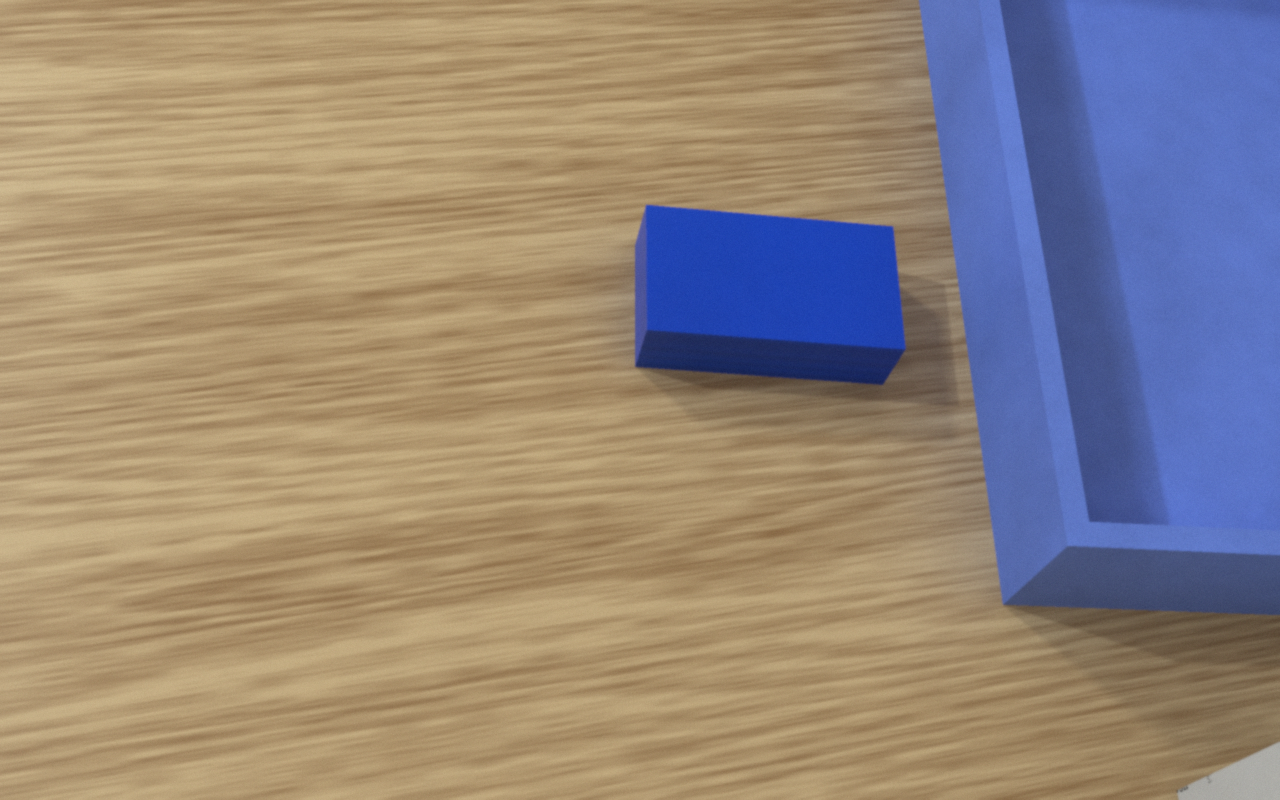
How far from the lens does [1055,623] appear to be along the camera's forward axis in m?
0.404

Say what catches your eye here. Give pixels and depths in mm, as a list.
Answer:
- block (766, 296): 414 mm

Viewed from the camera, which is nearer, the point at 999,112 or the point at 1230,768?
the point at 1230,768

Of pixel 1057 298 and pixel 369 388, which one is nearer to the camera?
pixel 369 388

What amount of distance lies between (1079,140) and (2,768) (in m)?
0.370

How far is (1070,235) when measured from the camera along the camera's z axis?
1.525ft

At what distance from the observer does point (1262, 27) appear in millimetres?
522

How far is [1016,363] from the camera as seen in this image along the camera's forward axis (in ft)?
1.327

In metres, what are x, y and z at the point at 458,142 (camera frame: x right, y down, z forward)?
(-0.056, -0.079, 0.448)

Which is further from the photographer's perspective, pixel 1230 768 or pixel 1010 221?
pixel 1010 221

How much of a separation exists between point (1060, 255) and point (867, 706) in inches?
6.46

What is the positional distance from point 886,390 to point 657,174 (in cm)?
9.8

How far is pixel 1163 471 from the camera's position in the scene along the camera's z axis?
0.429 metres

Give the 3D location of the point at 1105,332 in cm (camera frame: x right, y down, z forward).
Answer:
(14.3, -2.1, 44.9)

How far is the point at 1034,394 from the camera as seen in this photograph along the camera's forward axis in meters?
0.391

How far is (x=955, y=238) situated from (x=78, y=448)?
26.5cm

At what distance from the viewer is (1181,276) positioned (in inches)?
18.27

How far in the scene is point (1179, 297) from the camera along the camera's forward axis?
0.460 meters
